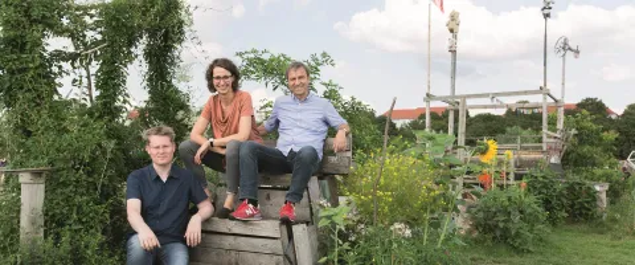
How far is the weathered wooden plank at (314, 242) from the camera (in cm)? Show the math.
Opposite edges: (312, 224), (318, 264)
Real size ≈ 26.7 cm
Size in the image = √((318 - 312)² + (264 - 224)²) = 40 px
Focal length ≈ 590 px
Distance = focal length · real size / size in the image = 590 · 26.7 / 40 = 393.8 cm
